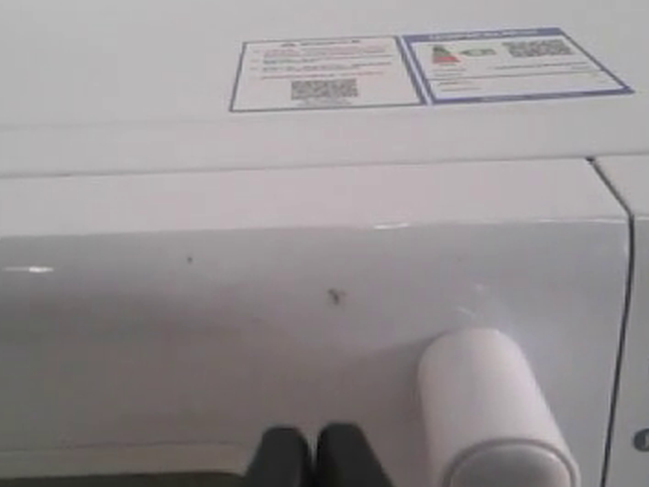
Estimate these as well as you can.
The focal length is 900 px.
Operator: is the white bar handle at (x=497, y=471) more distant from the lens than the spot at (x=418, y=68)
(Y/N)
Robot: N.
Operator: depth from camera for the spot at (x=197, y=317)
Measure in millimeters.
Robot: Its depth is about 154 mm.
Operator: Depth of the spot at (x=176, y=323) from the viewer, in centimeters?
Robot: The depth is 15.4 cm.
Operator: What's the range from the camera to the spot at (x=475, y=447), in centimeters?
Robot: About 12.9 cm from the camera.
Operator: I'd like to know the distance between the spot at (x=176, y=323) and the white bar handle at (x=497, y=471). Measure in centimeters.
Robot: 5.9 cm or so.
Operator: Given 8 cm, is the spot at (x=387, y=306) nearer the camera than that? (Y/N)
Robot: N.
